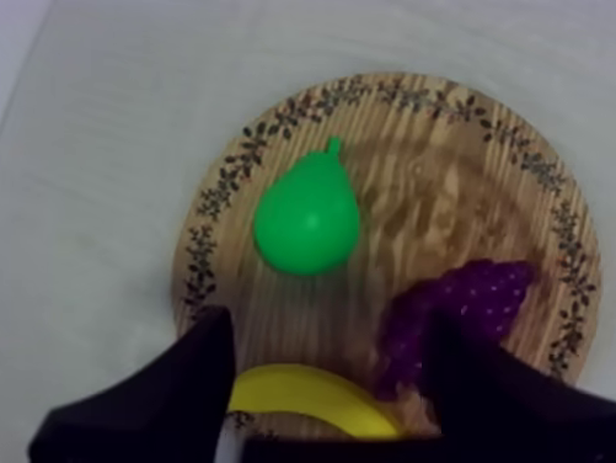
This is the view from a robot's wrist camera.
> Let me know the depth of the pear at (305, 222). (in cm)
29.4 cm
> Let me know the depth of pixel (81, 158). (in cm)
37.6 cm
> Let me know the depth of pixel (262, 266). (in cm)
35.3 cm
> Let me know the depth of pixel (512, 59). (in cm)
34.2 cm
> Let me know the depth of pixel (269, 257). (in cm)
30.9 cm
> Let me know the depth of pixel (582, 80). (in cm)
33.4 cm
